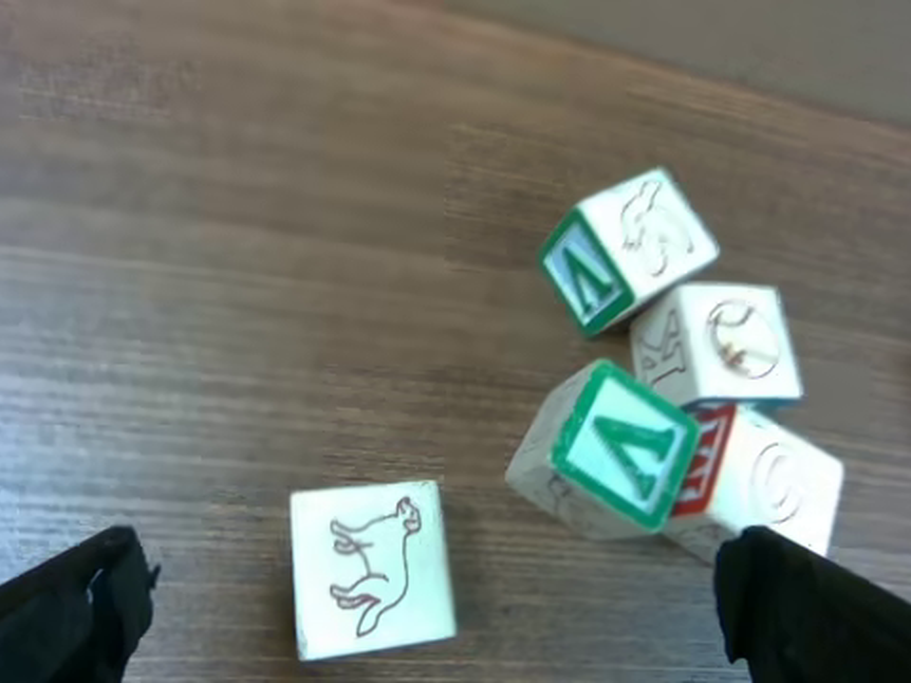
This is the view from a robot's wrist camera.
- If air were blown at the blue-faced cube @ (x=631, y=243) from the photo's middle outward, which way would the blue-faced cube @ (x=631, y=243) be pushed, left or right?
[A] left
[B] right
- B
- From the viewpoint of someone standing in front of the camera but facing toward the lens, on which side, right or left, does the blue-faced cube @ (x=631, y=243) sit relative to the horse cube @ (x=371, y=551)?
[A] left
[B] right
- A
- Suppose the image is a map with north at the top. Is the horse cube @ (x=371, y=551) north of the blue-faced cube @ (x=631, y=243)?
[A] no
[B] yes
- A
- Sweeping your gaze from the left side of the picture, which of the pale cube @ (x=712, y=344) or the horse cube @ (x=371, y=551) would you notice later?
[A] the horse cube
[B] the pale cube
- B
